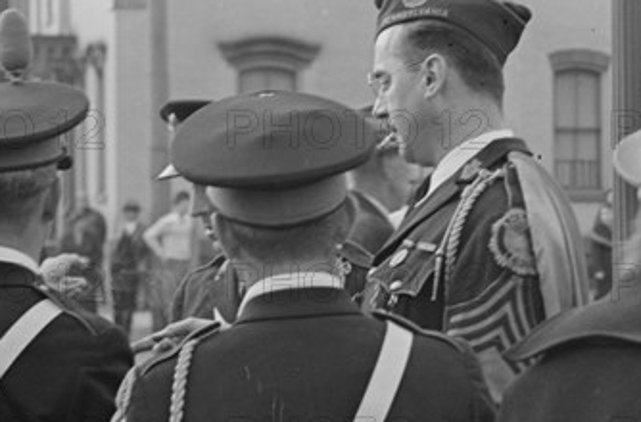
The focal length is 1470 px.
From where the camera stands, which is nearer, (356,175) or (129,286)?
(356,175)

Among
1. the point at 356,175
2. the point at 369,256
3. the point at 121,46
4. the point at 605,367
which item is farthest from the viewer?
the point at 121,46

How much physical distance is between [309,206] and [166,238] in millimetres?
12959

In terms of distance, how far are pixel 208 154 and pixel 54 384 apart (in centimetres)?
72

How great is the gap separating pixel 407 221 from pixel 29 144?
3.30ft

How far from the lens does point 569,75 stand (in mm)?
22109

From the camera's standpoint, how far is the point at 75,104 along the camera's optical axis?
354 cm

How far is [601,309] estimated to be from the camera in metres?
2.47

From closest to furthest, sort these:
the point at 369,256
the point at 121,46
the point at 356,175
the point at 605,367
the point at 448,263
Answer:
the point at 605,367
the point at 448,263
the point at 369,256
the point at 356,175
the point at 121,46

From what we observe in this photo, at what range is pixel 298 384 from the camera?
2.69 meters

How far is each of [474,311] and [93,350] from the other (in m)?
0.89

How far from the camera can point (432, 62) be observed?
3.89m

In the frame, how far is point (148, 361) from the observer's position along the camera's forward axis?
2.81 metres

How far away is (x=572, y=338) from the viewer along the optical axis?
2429 mm

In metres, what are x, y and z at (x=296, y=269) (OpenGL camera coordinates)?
(-0.04, -0.11, -2.76)

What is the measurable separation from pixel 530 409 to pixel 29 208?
142cm

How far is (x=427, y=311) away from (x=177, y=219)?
12191mm

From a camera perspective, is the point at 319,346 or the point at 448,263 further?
the point at 448,263

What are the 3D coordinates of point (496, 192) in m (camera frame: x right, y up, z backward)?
(0.44, 0.05, -3.67)

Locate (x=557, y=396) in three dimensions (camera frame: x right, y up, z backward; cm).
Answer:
(40, -31, -245)

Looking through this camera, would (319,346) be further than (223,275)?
No

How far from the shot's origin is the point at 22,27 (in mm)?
3983

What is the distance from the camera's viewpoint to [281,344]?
2727 mm
